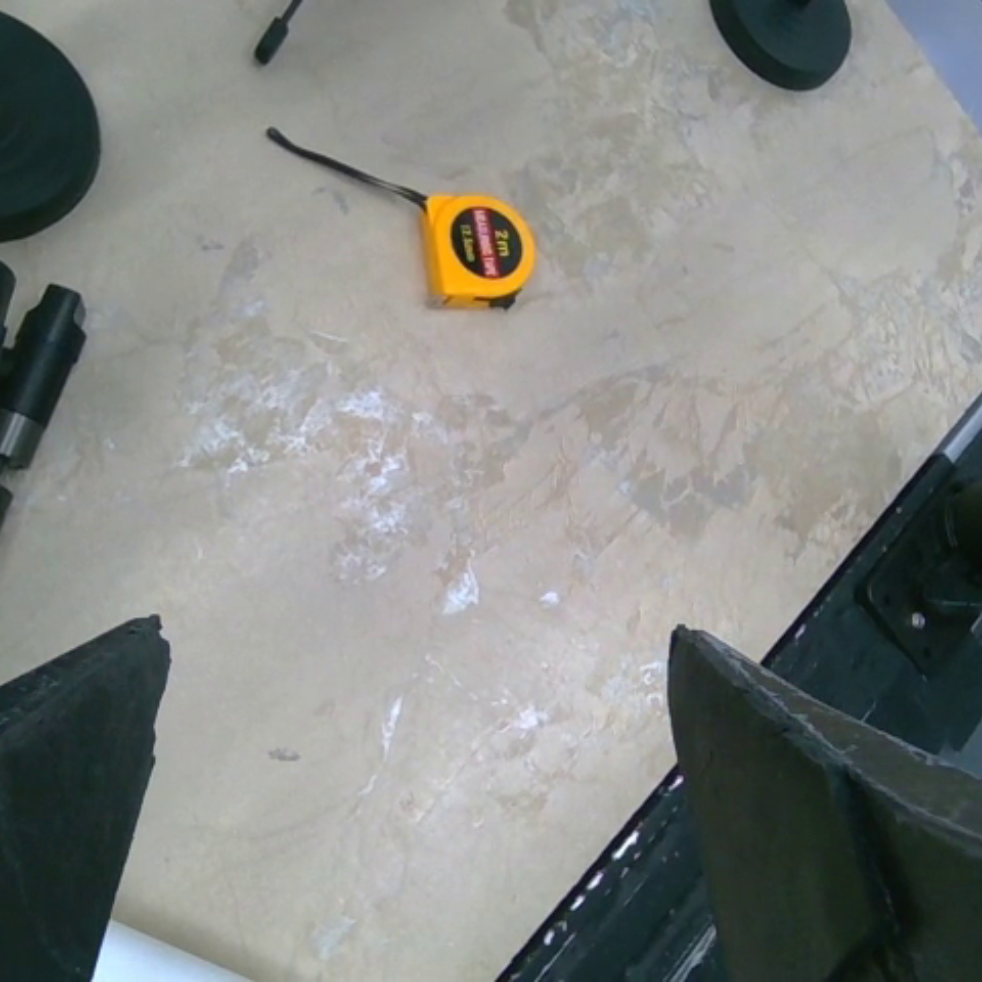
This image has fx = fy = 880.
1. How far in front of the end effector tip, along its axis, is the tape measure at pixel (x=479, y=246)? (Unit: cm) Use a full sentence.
In the gripper's forward direction, the gap from the tips to the tape measure at pixel (x=479, y=246) measures 31.2 centimetres.
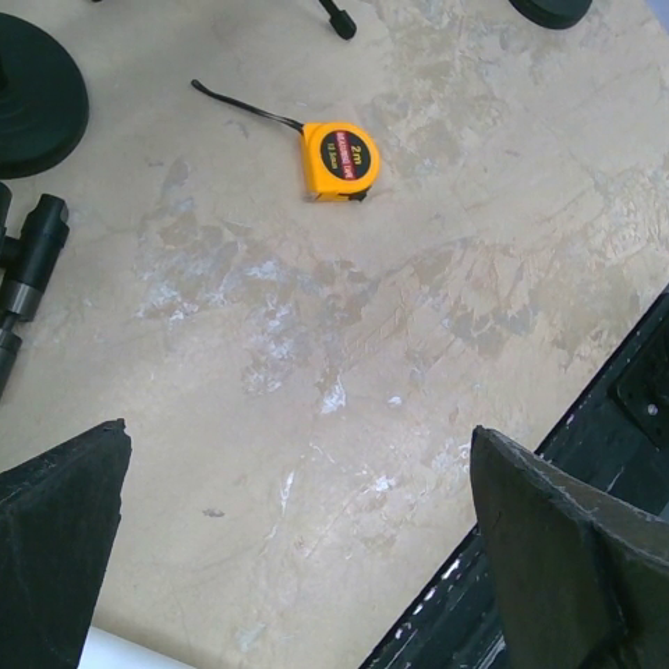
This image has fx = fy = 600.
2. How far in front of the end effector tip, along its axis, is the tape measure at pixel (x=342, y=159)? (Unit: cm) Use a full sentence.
In the gripper's forward direction, the gap from the tips to the tape measure at pixel (x=342, y=159) measures 30.9 centimetres.
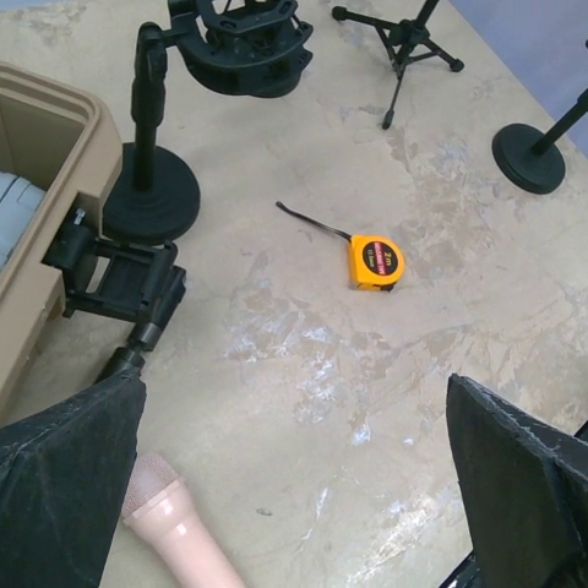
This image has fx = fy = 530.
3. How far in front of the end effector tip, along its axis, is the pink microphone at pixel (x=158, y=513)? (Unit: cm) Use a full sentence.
In the gripper's forward direction, the gap from the tips to the pink microphone at pixel (x=158, y=513) measures 4.9 centimetres.
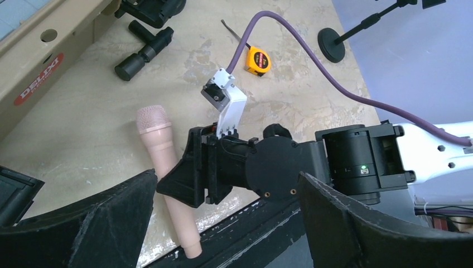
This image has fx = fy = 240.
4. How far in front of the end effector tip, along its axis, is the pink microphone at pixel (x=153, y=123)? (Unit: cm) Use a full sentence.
In the gripper's forward direction, the gap from the tips to the pink microphone at pixel (x=153, y=123) measures 14.9 centimetres.
